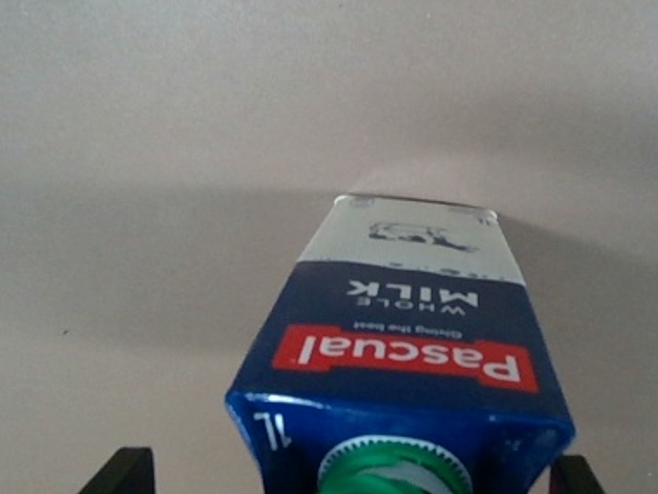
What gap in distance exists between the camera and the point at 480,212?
0.303 m

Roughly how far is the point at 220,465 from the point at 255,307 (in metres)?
0.093

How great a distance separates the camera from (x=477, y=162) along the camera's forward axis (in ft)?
0.992

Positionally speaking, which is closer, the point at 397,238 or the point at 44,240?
the point at 397,238

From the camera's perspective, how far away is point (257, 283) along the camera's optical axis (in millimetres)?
332

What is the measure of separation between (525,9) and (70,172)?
0.726ft

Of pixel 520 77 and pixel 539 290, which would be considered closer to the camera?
pixel 520 77

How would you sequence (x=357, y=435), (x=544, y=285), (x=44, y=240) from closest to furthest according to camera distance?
(x=357, y=435) < (x=544, y=285) < (x=44, y=240)

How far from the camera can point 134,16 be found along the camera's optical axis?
30.2 cm

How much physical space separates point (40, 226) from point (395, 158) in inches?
6.85

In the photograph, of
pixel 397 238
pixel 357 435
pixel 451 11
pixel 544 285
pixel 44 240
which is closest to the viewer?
pixel 357 435

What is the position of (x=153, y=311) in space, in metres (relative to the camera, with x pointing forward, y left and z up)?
(0.343, 0.086, -0.032)

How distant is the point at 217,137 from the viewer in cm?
31.4

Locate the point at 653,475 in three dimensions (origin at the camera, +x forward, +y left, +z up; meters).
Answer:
(0.337, -0.170, -0.120)

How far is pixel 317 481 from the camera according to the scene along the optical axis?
134 millimetres

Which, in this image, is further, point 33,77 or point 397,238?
point 33,77

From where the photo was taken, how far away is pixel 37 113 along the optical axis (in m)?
0.320

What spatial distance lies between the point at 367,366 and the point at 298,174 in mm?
181

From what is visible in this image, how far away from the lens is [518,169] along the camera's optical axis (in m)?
0.301

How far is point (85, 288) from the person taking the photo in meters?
0.344

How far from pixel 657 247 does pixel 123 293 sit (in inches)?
10.20

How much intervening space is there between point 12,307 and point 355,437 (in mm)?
273

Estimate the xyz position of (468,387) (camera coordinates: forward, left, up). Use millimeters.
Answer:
(138, -29, -29)
